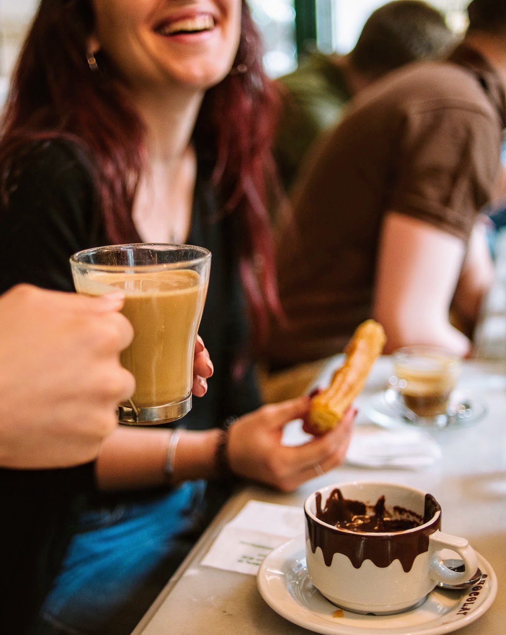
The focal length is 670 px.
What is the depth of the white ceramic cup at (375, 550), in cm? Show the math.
Endpoints: (305, 556), (477, 556)
Physical size ~ 12.8 cm
Size in the image = 477 - 305 = 172 px
Distance from the camera = focal length * physical size / size in the image = 670 * 12.8 / 172 = 49.9 cm
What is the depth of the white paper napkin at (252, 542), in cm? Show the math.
Endpoints: (200, 563), (302, 509)
Physical size ~ 11.6 cm
Size in the image = sqrt((302 - 200)**2 + (563 - 509)**2) = 115 px
Distance from the camera = focal length * physical size / size in the image = 670 * 11.6 / 115 = 67.6 cm
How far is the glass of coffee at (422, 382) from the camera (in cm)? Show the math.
Endpoints: (426, 346), (426, 417)
Physical size ~ 10.4 cm
Size in the image = 417 - 346 = 71 px
Distance from the camera = focal length * physical size / size in the image = 670 * 10.4 / 71 = 98.1 cm
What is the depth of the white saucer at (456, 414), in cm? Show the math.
Endpoints: (363, 407), (486, 411)
Physical size ~ 18.1 cm
Size in the image = sqrt((486 - 363)**2 + (411 - 407)**2) = 123 px
Distance from the camera = focal length * physical size / size in the image = 670 * 18.1 / 123 = 98.6 cm
